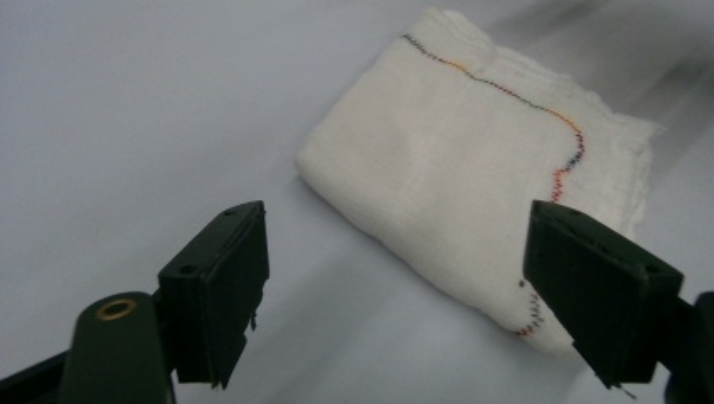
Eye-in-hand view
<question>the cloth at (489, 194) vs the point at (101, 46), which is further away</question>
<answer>My answer is the point at (101, 46).</answer>
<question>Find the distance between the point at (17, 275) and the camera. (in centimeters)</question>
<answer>It's roughly 13.3 centimeters from the lens.</answer>
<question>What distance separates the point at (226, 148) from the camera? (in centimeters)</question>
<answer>It's about 17.0 centimeters away.</answer>
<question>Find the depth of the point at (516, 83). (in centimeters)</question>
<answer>It's roughly 20.3 centimeters from the lens.</answer>
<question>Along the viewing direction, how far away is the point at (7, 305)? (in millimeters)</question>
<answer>That's 128 millimeters.</answer>
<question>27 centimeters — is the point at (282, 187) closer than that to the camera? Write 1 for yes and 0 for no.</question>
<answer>1</answer>
